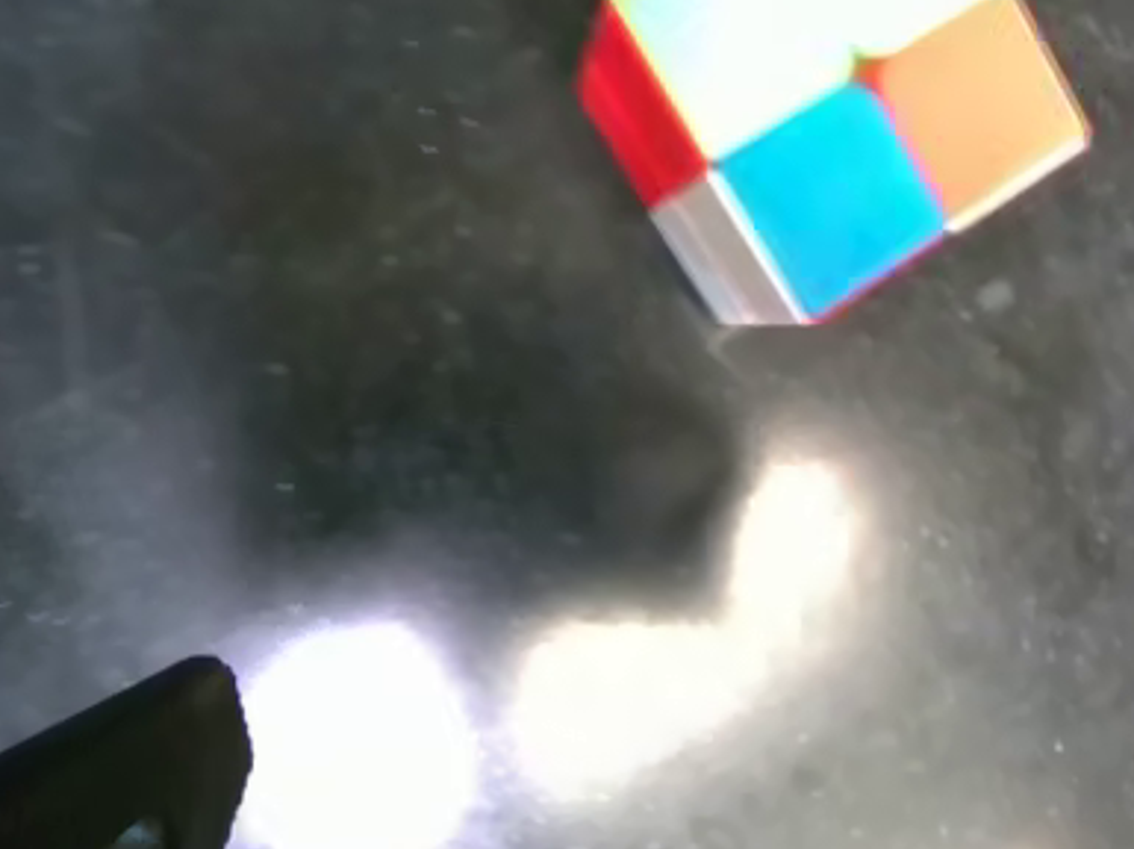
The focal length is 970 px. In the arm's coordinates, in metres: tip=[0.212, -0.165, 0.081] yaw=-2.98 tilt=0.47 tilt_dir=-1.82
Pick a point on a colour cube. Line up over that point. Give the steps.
Colour cube: at (832, 89)
Where the gripper would land: (625, 536)
Error right in the picture ~ 0.020 m
Error up in the picture ~ 0.069 m
Picture right, in the arm's axes = (cos(yaw), sin(yaw)) = (cos(-2.98), sin(-2.98)) = (-0.987, -0.161)
Picture up, in the arm's axes = (-sin(yaw), cos(yaw)) = (0.161, -0.987)
Move = error right * picture right + error up * picture up = 0.020 * (-0.987, -0.161) + 0.069 * (0.161, -0.987) = (-0.009, -0.071) m
Target = tip + move = (0.212, -0.165) + (-0.009, -0.071) = (0.203, -0.236) m
Length of the move = sqrt((-0.009)**2 + (-0.071)**2) = 0.072 m
Lined up before moving (within 0.02 m)? 0.072 >= 0.02, so no
